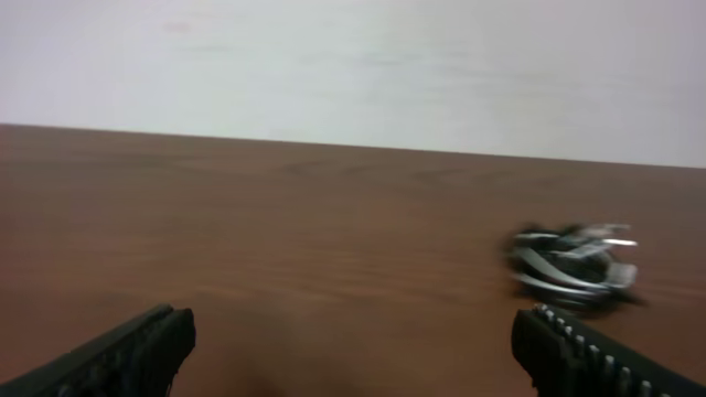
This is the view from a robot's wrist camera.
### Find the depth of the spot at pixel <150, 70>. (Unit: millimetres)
531

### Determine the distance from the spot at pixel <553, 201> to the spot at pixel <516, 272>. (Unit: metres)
0.215

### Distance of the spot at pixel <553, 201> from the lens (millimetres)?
534

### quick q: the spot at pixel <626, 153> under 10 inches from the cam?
no

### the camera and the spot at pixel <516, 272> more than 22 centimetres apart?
yes

